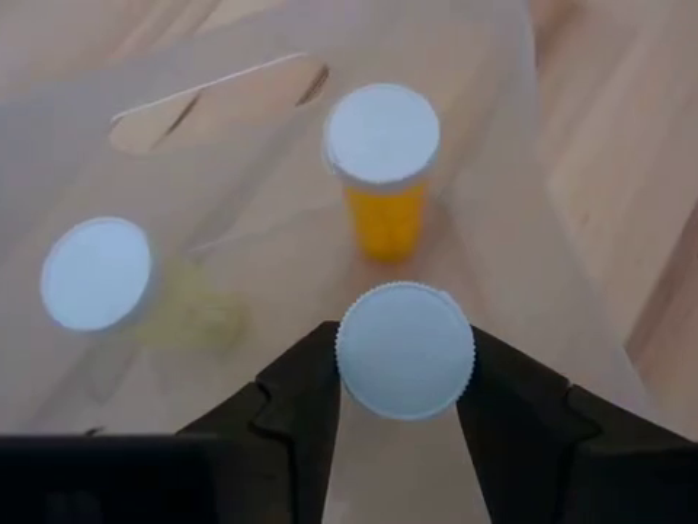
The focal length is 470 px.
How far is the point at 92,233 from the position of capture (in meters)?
0.103

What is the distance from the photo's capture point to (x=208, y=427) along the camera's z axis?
0.201 ft

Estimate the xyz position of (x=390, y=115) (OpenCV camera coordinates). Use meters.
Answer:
(0.009, -0.032, 0.104)

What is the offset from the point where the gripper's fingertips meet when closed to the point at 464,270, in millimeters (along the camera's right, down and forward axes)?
(27, -17, 50)

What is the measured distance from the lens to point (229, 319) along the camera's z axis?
0.527ft

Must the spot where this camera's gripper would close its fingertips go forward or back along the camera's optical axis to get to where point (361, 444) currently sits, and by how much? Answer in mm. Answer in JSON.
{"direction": "forward", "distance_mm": 37}

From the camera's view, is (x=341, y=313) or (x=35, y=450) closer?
(x=35, y=450)

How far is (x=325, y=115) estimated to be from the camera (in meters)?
0.181

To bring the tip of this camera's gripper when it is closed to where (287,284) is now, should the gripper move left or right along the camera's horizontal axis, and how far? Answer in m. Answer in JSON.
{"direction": "left", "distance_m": 0.034}

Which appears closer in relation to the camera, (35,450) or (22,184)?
(35,450)

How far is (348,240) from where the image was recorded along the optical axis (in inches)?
6.53

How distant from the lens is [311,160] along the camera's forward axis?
177 millimetres

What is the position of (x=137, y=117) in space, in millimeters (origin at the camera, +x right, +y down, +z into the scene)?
(-84, -58, 189)

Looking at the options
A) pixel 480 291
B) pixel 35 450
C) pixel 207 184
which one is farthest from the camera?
pixel 207 184

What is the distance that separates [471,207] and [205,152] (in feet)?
0.335

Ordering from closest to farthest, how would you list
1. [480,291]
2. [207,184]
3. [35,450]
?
[35,450], [480,291], [207,184]

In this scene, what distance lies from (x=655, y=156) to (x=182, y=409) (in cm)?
18.6

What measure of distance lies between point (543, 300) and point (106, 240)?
0.129 m

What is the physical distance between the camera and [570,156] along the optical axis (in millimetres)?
169

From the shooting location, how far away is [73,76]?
197 mm

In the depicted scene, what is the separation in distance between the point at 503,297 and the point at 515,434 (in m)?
0.089

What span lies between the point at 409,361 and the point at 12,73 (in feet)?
0.703

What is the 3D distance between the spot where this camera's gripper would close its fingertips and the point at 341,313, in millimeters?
52

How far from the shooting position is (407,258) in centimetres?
16.2

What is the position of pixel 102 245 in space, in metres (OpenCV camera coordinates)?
(-0.053, -0.004, 0.102)

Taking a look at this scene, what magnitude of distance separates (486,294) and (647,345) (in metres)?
0.053

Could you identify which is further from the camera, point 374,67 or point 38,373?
point 374,67
